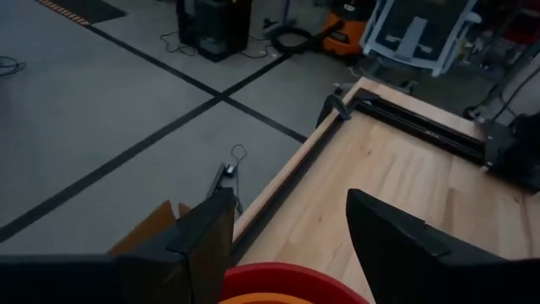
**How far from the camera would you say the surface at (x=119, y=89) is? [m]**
2.09 m

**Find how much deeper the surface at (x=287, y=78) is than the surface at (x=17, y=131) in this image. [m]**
0.94 m

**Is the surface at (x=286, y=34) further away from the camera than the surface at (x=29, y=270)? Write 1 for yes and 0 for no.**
1

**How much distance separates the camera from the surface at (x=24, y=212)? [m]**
1.28 m

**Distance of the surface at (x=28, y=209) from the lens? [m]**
1.29 m

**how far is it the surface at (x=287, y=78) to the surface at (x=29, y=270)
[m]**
2.65 m

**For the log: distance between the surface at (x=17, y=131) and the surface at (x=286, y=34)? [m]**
2.72 m

